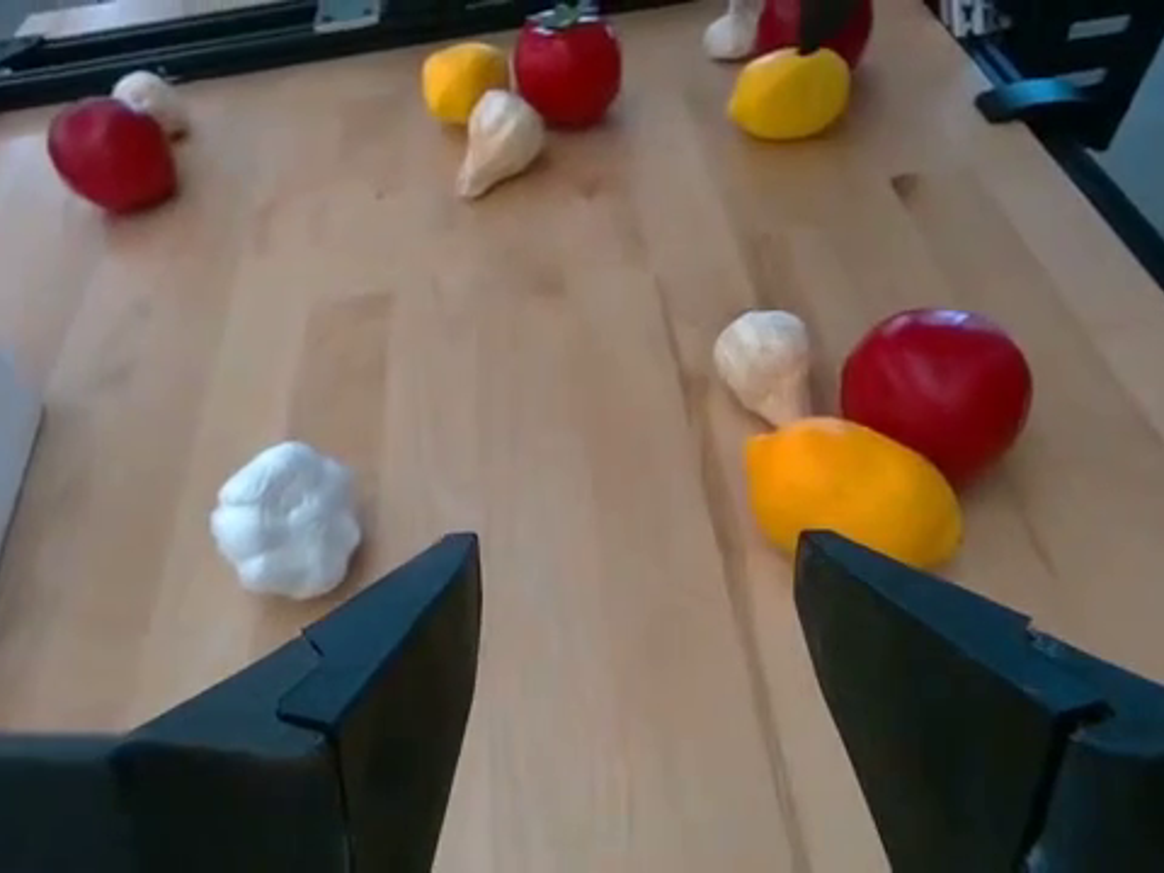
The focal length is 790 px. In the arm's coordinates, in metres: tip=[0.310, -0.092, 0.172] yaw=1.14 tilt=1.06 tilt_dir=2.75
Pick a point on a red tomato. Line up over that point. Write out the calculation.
Red tomato: pixel (937, 374)
Where the gripper would land: below the picture
Gap right in the picture ≈ 0.117 m
Gap up in the picture ≈ 0.150 m
Picture right, in the arm's axes = (cos(yaw), sin(yaw)) = (cos(1.14), sin(1.14)) = (0.418, 0.909)
Picture up, in the arm's axes = (-sin(yaw), cos(yaw)) = (-0.909, 0.418)
Move = gap right × picture right + gap up × picture up = 0.117 × (0.418, 0.909) + 0.150 × (-0.909, 0.418) = (-0.087, 0.169) m
New position = tip + move = (0.310, -0.092) + (-0.087, 0.169) = (0.223, 0.077) m
Length of the move = √((-0.087)² + 0.169²) = 0.190 m
Lined up to begin with (within 0.02 m)? 0.190 ≥ 0.02, so no
